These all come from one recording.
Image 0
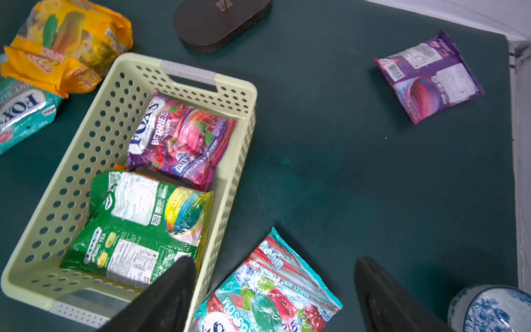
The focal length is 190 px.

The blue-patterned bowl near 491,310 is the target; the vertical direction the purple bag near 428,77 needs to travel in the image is down.
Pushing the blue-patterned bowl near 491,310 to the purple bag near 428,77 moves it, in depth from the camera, farther
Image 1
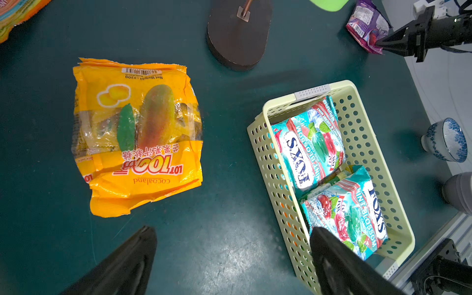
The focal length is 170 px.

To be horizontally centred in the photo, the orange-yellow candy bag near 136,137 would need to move right.
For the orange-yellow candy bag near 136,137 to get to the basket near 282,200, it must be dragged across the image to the right.
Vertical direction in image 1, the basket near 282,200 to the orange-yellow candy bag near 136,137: up.
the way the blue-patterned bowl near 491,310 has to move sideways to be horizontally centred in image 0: left.
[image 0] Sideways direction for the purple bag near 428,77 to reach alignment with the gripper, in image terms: left.
